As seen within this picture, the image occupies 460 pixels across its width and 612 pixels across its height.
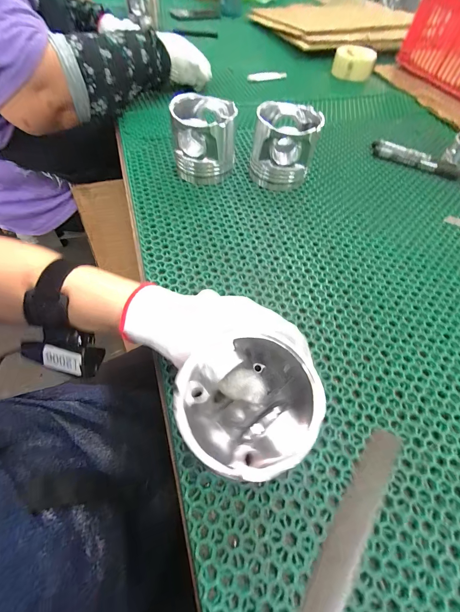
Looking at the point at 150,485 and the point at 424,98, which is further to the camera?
the point at 424,98

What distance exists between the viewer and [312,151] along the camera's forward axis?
0.405 m

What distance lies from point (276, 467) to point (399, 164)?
21.84 inches

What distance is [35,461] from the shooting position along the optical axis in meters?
0.292

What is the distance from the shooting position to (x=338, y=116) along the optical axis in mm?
603

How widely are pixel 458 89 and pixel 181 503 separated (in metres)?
0.960

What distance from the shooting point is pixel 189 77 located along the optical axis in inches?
22.23

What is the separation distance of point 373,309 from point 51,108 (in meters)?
0.574

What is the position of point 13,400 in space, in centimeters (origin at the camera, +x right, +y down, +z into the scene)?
(-28.2, 12.3, 35.4)

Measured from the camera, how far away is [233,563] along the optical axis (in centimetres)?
19.7

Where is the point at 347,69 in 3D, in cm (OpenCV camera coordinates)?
(29.1, -58.6, 69.7)

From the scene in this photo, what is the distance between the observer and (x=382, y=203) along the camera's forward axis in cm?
43.9

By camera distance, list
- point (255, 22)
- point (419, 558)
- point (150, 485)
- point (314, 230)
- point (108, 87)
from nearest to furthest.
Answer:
point (419, 558), point (314, 230), point (150, 485), point (108, 87), point (255, 22)

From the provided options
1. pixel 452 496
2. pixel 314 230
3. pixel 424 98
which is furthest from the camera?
pixel 424 98

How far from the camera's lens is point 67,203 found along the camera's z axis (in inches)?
27.54

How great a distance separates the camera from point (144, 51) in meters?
0.478

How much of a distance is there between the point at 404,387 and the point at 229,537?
0.208 meters

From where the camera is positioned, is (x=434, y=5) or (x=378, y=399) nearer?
(x=378, y=399)

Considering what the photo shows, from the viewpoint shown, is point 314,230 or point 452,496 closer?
point 452,496

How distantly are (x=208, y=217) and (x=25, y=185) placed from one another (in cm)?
51.6

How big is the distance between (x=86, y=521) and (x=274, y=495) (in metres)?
0.211

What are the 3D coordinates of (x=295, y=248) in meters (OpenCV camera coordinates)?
(0.088, -0.077, 0.373)

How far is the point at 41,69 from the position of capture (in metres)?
0.397
